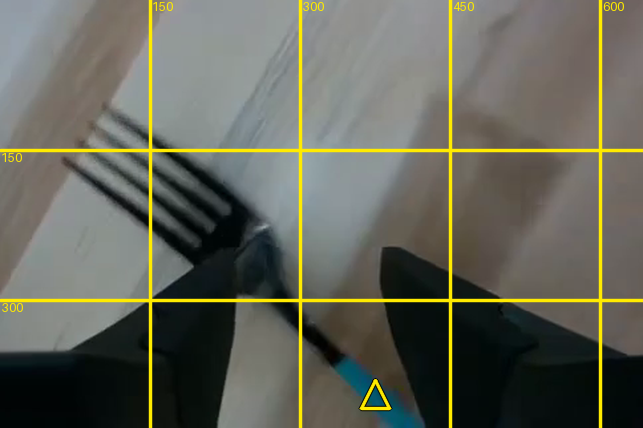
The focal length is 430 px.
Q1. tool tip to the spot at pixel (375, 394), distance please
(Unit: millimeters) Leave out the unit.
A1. 46

